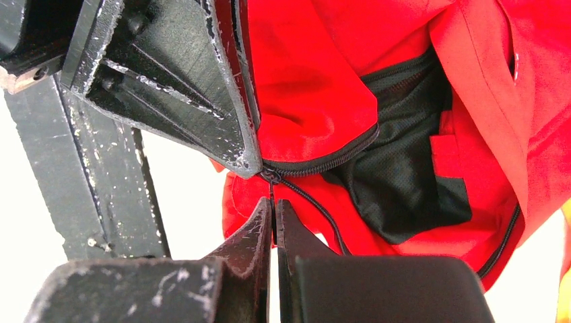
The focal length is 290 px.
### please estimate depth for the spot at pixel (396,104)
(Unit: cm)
26.8 cm.

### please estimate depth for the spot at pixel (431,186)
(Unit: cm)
28.4 cm.

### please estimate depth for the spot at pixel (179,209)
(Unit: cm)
33.9 cm.

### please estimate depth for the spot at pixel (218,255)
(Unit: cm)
7.6 cm.

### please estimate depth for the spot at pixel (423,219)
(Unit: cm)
26.5 cm.

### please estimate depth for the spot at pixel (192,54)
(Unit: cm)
10.7 cm.

